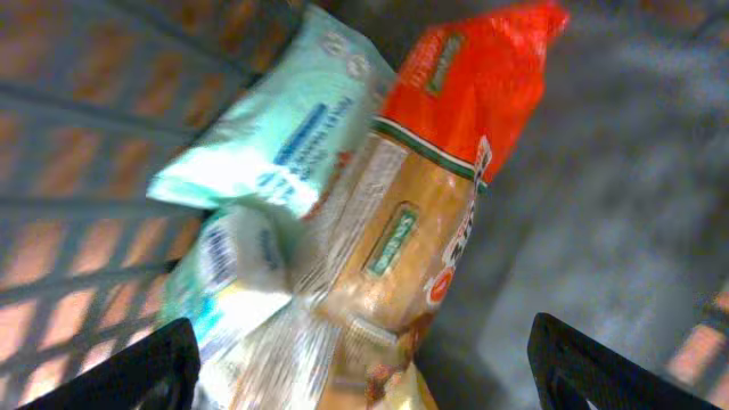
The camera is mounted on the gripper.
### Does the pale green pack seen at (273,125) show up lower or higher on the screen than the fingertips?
The pale green pack seen at (273,125) is higher in the frame.

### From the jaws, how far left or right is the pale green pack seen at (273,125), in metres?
It comes to 0.04 m left.

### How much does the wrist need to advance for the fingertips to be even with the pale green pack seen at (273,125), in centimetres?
Approx. 11 cm.

